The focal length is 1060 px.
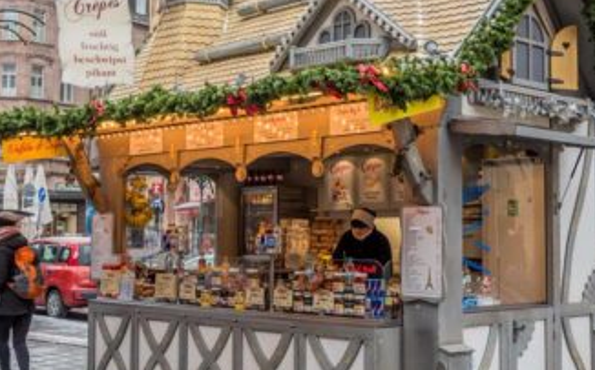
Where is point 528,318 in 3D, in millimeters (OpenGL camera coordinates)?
(1892, -1090, -8851)

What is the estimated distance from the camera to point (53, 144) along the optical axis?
37.7 ft

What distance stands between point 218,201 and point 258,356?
158 inches

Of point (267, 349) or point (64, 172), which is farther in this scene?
point (64, 172)

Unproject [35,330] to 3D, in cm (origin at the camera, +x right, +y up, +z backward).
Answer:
(-444, -247, -1799)

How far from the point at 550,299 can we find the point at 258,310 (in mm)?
2511

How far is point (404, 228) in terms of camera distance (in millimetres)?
8219

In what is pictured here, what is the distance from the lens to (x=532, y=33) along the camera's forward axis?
930 cm

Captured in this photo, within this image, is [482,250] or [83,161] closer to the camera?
[482,250]

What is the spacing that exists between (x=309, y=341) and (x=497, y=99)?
96.9 inches

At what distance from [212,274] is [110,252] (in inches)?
86.2

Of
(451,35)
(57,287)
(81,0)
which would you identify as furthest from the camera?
(57,287)

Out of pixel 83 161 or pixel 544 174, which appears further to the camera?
pixel 83 161

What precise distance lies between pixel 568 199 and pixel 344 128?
82.9 inches

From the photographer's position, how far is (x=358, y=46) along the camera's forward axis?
8.72 metres

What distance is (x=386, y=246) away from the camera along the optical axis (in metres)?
9.50

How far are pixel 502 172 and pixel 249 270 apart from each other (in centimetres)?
238

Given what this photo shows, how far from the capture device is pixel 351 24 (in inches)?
358

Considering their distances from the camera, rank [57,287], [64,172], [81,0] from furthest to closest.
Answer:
[64,172] → [57,287] → [81,0]

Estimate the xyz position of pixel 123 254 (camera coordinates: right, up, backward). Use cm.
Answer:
(-191, -76, -1160)

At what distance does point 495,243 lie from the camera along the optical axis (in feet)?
29.9

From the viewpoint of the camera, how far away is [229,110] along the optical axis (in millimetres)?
9231

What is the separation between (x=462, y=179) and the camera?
848 cm
